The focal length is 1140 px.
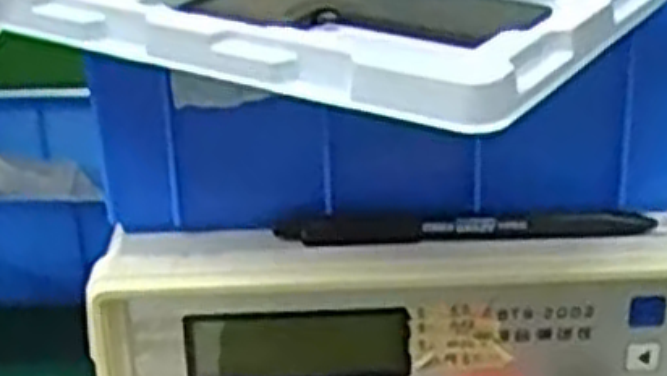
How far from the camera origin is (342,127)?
0.414 m

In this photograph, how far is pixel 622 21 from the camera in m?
0.358

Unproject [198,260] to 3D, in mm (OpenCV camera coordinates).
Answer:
(-49, 26, 415)

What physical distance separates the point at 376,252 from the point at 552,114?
0.083 m

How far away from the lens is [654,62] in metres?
0.406

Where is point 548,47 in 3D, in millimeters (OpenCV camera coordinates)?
(61, -40, 321)

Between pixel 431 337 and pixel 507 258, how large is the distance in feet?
0.135

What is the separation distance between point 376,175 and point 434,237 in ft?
0.103

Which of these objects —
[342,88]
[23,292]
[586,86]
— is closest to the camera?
[342,88]

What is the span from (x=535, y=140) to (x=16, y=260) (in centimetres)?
29.6

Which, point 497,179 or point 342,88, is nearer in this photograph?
point 342,88

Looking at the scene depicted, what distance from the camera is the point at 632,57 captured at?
40.4 centimetres

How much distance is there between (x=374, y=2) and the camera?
37.7 centimetres

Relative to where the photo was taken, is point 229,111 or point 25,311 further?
point 25,311

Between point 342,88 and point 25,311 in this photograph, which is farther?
point 25,311

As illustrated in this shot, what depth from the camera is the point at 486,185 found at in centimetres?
42.5

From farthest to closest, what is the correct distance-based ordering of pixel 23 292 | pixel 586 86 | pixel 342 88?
pixel 23 292, pixel 586 86, pixel 342 88

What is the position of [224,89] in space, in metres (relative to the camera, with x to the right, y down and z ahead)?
(-0.040, -0.036, 0.415)

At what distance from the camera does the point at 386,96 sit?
30.8 centimetres

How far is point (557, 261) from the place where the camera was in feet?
1.364

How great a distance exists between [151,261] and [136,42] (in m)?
0.094

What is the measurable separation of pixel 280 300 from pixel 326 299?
0.055 ft

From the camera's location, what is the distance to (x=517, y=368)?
0.431m
